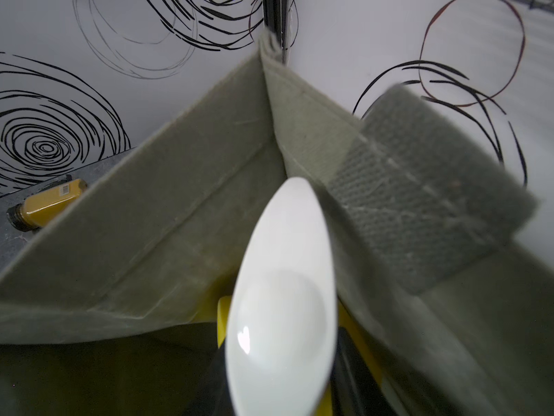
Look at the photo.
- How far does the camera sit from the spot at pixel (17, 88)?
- 16.8 inches
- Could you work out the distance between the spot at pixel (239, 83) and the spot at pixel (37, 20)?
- 21.1 inches
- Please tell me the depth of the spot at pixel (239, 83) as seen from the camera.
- 3.3 inches
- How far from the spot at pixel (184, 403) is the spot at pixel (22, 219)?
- 15.6 inches
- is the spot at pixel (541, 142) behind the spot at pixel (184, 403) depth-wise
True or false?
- true
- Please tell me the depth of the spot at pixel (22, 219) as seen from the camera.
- 15.3 inches
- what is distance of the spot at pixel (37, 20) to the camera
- 15.2 inches
